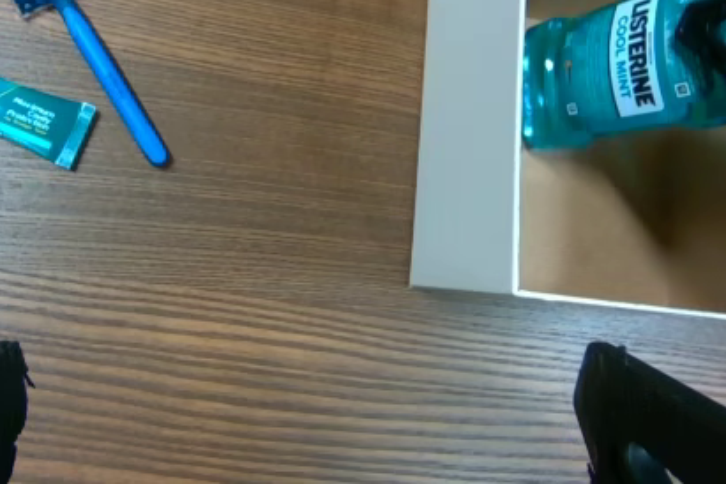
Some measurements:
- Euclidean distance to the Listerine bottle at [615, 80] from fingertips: 0.240 meters
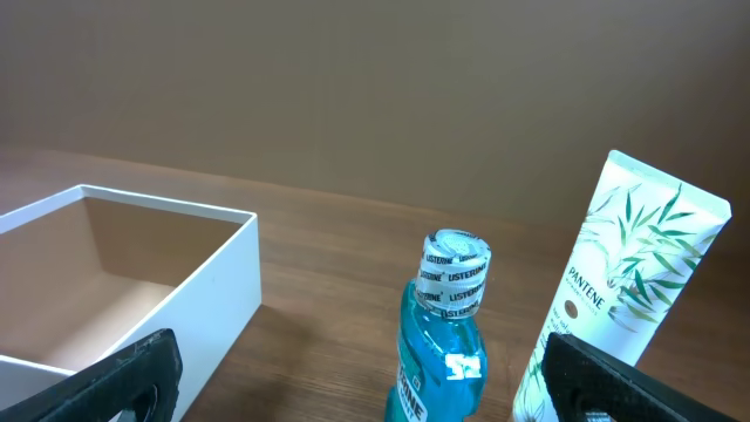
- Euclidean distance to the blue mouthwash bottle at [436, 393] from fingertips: 0.101 meters
